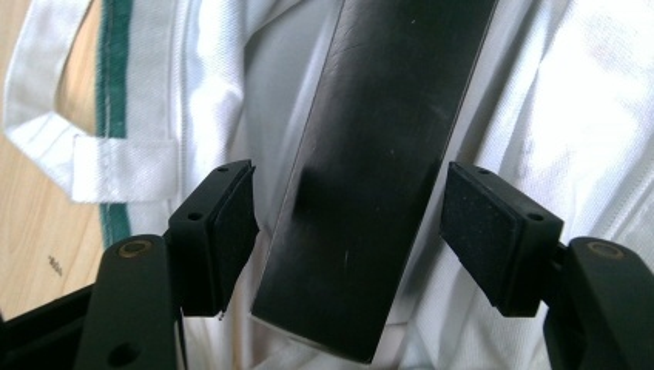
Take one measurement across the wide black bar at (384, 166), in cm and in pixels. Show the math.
Real span: about 4.6 cm
Edges: (303, 139), (432, 182)
Span in pixels = sqrt((432 - 303)^2 + (182 - 139)^2) = 136 px
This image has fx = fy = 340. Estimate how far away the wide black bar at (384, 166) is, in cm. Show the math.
Depth = focal length * real span / span in pixels = 340 * 4.6 / 136 = 11.5 cm
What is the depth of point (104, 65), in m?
0.11
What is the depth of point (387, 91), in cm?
11.2
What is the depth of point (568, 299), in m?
0.06
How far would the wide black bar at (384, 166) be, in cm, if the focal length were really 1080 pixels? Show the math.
Depth = focal length * real span / span in pixels = 1080 * 4.6 / 136 = 36.5 cm
